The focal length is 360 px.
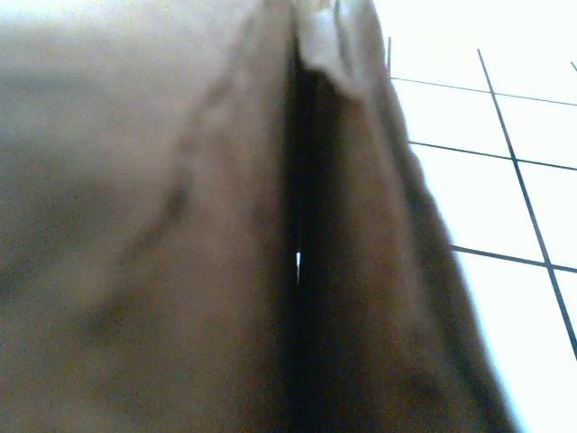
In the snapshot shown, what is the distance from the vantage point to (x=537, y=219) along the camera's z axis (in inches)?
9.23

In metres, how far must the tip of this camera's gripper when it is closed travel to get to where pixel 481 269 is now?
0.16

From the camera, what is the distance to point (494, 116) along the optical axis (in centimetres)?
31.2

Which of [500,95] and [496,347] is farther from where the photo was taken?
[500,95]

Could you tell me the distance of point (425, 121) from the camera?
0.30 meters

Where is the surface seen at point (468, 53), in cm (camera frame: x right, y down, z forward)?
(20.0, -18.5, 39.1)

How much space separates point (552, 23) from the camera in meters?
0.40

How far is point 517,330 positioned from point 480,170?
127 millimetres

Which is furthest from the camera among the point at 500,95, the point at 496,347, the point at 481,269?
the point at 500,95

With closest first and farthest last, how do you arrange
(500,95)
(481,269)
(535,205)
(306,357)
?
(306,357) < (481,269) < (535,205) < (500,95)

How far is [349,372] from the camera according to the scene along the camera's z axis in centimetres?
7.2

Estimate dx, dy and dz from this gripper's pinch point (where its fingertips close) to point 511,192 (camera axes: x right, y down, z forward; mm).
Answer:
(156, -54, 157)

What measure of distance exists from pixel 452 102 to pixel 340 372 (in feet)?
1.05

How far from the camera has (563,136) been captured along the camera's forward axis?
0.30m

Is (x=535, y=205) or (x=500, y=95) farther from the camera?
(x=500, y=95)

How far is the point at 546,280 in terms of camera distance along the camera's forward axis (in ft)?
0.67

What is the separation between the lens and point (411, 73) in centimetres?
35.4

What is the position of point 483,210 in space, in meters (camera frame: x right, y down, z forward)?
(0.131, -0.007, 0.238)

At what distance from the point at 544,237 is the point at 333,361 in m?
0.22

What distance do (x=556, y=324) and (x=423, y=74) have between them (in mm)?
263

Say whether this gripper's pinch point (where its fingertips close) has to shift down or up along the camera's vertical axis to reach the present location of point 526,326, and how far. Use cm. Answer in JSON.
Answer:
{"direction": "down", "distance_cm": 2.1}

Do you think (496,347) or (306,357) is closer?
(306,357)

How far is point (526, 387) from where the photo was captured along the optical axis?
165 mm

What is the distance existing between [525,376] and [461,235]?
0.09m

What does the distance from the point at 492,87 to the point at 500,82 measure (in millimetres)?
15

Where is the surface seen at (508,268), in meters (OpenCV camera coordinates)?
(0.130, 0.028, 0.208)
